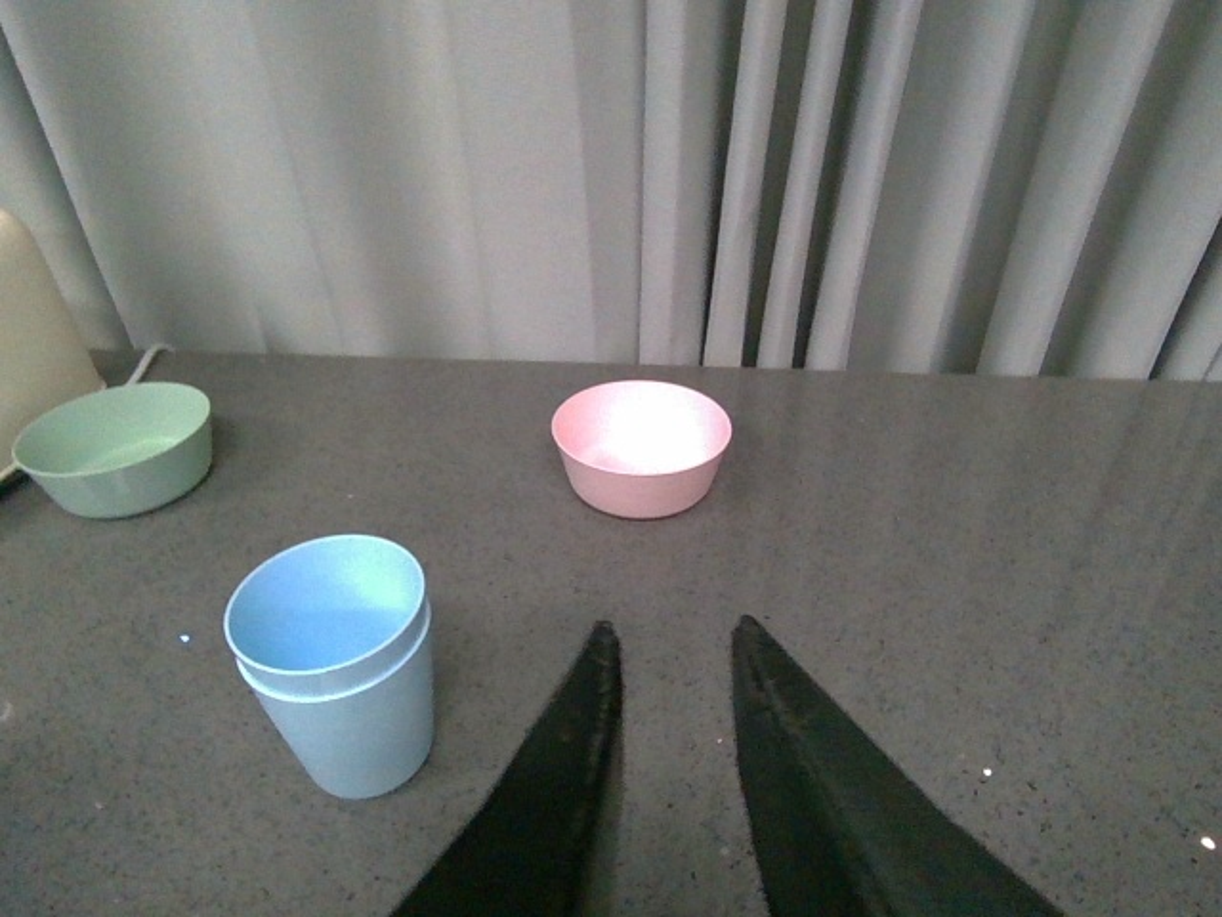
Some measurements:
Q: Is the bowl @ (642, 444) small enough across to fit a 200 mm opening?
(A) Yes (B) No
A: A
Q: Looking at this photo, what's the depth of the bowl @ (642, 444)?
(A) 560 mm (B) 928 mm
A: A
